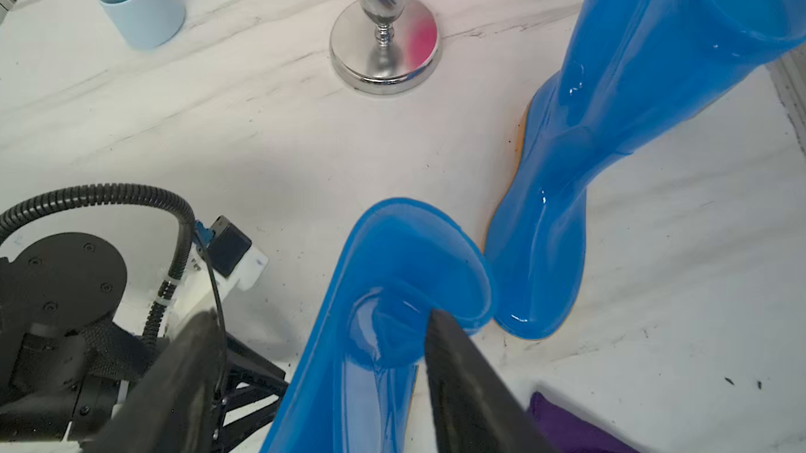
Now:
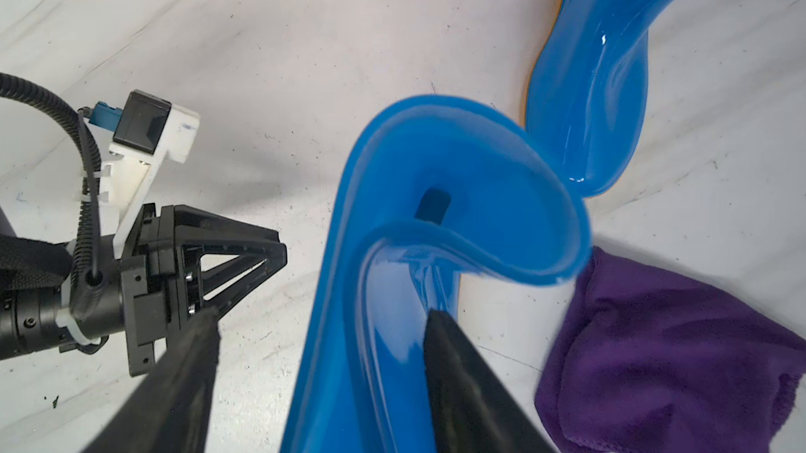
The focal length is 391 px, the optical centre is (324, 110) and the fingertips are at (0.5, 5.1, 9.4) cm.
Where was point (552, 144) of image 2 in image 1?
[503, 280]
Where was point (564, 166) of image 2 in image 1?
[511, 303]
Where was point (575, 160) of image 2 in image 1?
[521, 300]
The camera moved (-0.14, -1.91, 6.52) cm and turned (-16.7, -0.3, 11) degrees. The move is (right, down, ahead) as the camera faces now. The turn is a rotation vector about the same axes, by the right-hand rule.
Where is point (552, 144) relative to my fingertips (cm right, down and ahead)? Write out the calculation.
Same point in image 1: (503, 280)
Lens distortion: small
With the camera's turn undone = (503, 280) rotated by (16.7, 0.3, -11) degrees = (511, 123)
Parallax in x = 511 - 552 = -41 px
Pixels from centre = 511 - 324 = 187 px
Depth = (focal length * move right - pixels from centre * move ahead) / parallax = (391 * (-0.14) - 187 * 6.52) / (-41) = (-54.74 - 1219.24) / (-41) = -1273.98 / (-41) = 31.1 cm
Right of the camera ≈ 18.2 cm
Down from the camera ≈ 2.5 cm
Offset = (right, down, depth) - fingertips = (18.2, 2.5, 31.1) - (0.5, 5.1, 9.4) = (17.7, -2.6, 21.7) cm
Is that point where the fingertips would close? no
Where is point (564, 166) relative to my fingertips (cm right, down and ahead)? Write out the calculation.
Same point in image 1: (511, 303)
Lens distortion: small
With the camera's turn undone = (511, 303) rotated by (16.7, 0.3, -11) degrees = (519, 142)
Parallax in x = 519 - 564 = -45 px
Pixels from centre = 519 - 324 = 195 px
Depth = (focal length * move right - pixels from centre * move ahead) / parallax = (391 * (-0.14) - 195 * 6.52) / (-45) = (-54.74 - 1271.4) / (-45) = -1326.14 / (-45) = 29.5 cm
Right of the camera ≈ 18.2 cm
Down from the camera ≈ 3.9 cm
Offset = (right, down, depth) - fingertips = (18.2, 3.9, 29.5) - (0.5, 5.1, 9.4) = (17.7, -1.2, 20.1) cm
Is that point where the fingertips would close? no
